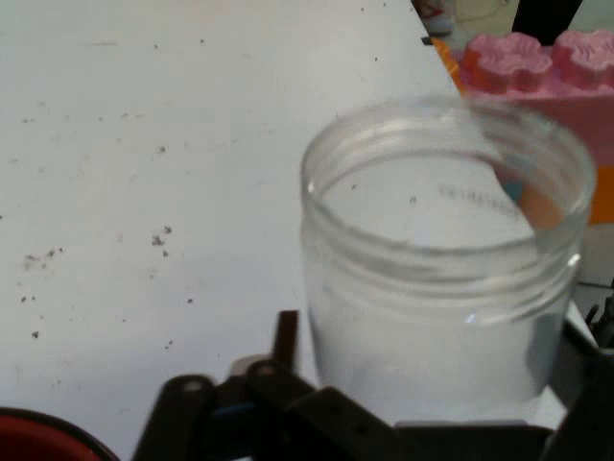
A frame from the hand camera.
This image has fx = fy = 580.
### What distance is the spot at pixel column 246, row 113 from the camera at?
46.4 centimetres

### In three-dimensional space, how far apart are the spot at pixel column 53, row 421 and the spot at pixel column 284, row 223?
19.2 centimetres

### Between the spot at pixel column 246, row 113 and the spot at pixel column 188, row 52, how far is it?
11.2 centimetres

### Check whether the spot at pixel column 48, row 196 lies at a greater depth than the spot at pixel column 53, row 421. Write 1 for yes and 0 for no.
1

### How far away from the viewer does the spot at pixel column 104, row 230 sit?
37.5 centimetres

